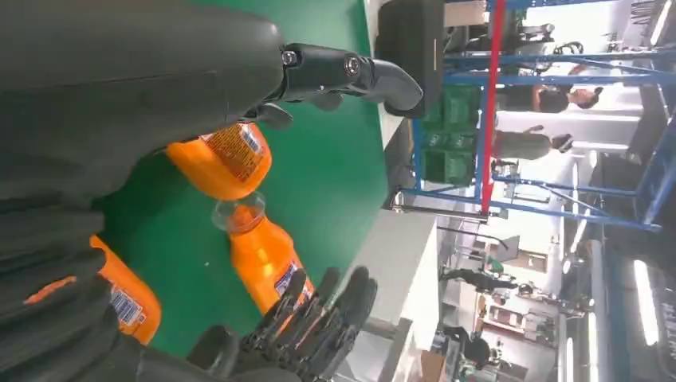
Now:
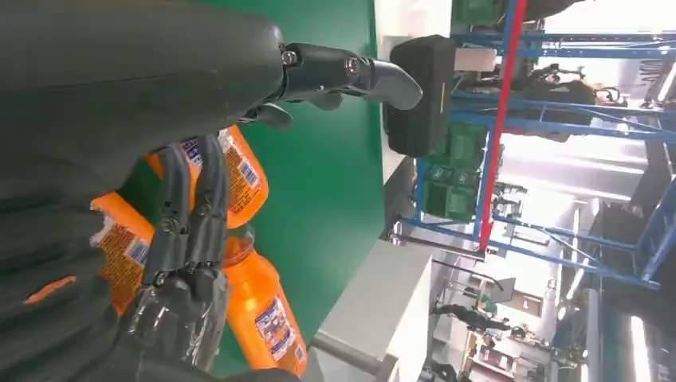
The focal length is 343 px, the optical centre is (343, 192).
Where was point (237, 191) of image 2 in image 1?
[243, 157]
